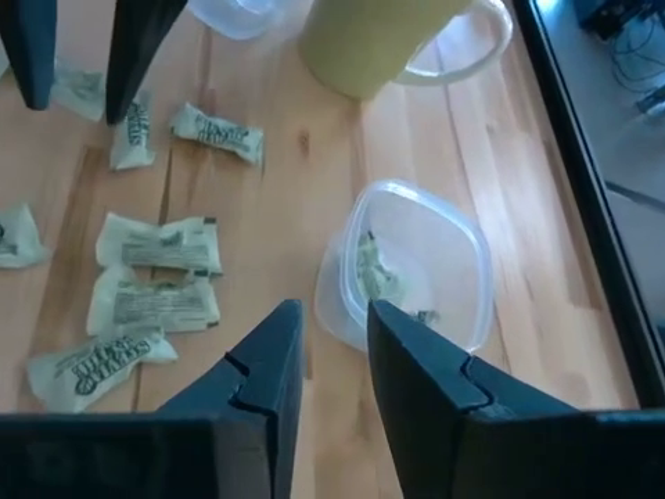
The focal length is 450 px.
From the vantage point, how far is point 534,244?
37.0 centimetres

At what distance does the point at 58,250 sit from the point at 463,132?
31.9cm

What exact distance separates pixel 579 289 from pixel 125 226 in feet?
1.123

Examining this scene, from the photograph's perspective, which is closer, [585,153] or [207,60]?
[207,60]

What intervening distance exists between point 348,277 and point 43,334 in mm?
133

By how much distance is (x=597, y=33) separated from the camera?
3.075 meters

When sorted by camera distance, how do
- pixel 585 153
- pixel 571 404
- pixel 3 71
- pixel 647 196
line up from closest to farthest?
pixel 3 71 → pixel 571 404 → pixel 585 153 → pixel 647 196

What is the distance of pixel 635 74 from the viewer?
3.023 metres

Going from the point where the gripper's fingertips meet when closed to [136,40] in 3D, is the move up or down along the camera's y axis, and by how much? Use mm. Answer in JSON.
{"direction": "up", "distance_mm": 100}

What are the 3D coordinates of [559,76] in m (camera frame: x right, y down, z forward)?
(0.233, -0.178, 0.479)

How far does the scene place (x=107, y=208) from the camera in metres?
0.217

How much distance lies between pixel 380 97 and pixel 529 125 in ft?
0.580

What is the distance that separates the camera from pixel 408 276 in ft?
0.928

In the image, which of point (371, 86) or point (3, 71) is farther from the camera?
point (371, 86)

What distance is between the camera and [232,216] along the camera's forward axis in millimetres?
249

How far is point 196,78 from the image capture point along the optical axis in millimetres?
277

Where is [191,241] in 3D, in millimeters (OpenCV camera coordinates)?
(-71, -4, 224)

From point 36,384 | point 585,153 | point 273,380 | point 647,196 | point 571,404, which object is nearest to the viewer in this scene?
point 273,380

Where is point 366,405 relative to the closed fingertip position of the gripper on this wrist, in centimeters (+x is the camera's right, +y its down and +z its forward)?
(1.4, 6.5, 13.2)

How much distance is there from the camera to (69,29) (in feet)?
0.812

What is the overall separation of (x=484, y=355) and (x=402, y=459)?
0.226m

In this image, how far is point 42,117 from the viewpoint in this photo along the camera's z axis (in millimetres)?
219

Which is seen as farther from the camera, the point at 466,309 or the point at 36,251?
the point at 466,309

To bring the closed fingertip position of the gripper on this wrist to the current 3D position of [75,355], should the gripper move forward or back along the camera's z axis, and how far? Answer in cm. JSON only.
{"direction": "forward", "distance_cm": 6.9}

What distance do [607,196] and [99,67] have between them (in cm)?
41.9

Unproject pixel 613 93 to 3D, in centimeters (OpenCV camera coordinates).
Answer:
(168.4, -94.0, 281.4)

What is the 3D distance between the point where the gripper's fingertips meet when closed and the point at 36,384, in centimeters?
14.1
